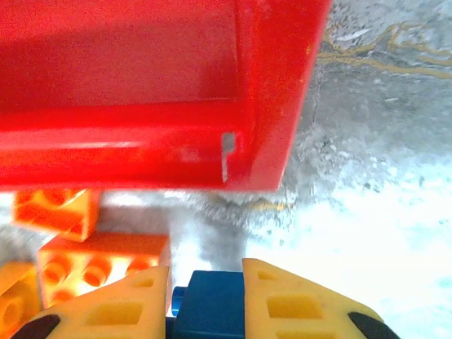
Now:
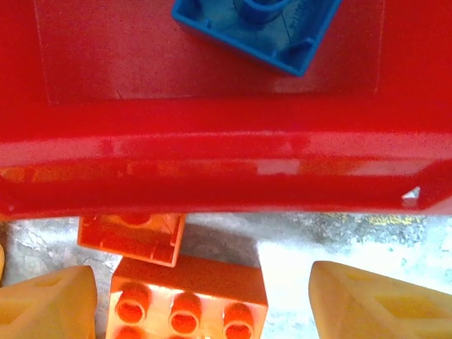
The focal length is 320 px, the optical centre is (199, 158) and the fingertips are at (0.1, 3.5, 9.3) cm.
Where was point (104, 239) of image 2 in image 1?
[32, 218]
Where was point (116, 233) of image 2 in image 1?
[42, 213]
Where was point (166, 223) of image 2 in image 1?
[80, 205]
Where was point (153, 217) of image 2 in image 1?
[69, 200]
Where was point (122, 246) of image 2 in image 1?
[46, 223]
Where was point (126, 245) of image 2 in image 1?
[49, 222]
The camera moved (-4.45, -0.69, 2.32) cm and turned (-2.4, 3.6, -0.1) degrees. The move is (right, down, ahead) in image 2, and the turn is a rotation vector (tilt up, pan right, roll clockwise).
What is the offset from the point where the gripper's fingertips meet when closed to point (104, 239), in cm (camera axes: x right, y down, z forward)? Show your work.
Same point in image 1: (32, 218)
Lens distortion: small
With the camera's turn undone = (32, 218) rotated by (2.4, -3.6, 0.1) degrees = (7, 206)
Disparity in x = 7 - 104 = -97 px
Pixels from centre = 7 - 199 = -192 px
Depth = (focal length * move right - pixels from centre * move ahead) / disparity = (320 * (-4.45) - (-192) * 2.32) / (-97) = (-1424 - (-445.44)) / (-97) = -978.56 / (-97) = 10.1 cm
Right of the camera = (x - centre x) * depth / focal length = (104 - 199) * 10.1 / 320 = -3.0 cm
Down from the camera = (y - centre y) * depth / focal length = (239 - 158) * 10.1 / 320 = 2.6 cm
Offset = (right, down, depth) - fingertips = (-3.0, 2.6, 10.1) - (0.1, 3.5, 9.3) = (-3.1, -0.9, 0.8) cm
Between the fingers? maybe
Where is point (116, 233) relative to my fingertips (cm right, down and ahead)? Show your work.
Same point in image 1: (42, 213)
Lens distortion: small
With the camera's turn undone = (42, 213) rotated by (2.4, -3.6, 0.1) degrees = (17, 201)
Disparity in x = 17 - 116 = -99 px
Pixels from centre = 17 - 199 = -182 px
Depth = (focal length * move right - pixels from centre * move ahead) / disparity = (320 * (-4.45) - (-182) * 2.32) / (-99) = (-1424 - (-422.24)) / (-99) = -1001.76 / (-99) = 10.1 cm
Right of the camera = (x - centre x) * depth / focal length = (116 - 199) * 10.1 / 320 = -2.6 cm
Down from the camera = (y - centre y) * depth / focal length = (233 - 158) * 10.1 / 320 = 2.4 cm
Offset = (right, down, depth) - fingertips = (-2.6, 2.4, 10.1) - (0.1, 3.5, 9.3) = (-2.7, -1.1, 0.8) cm
Between the fingers? maybe
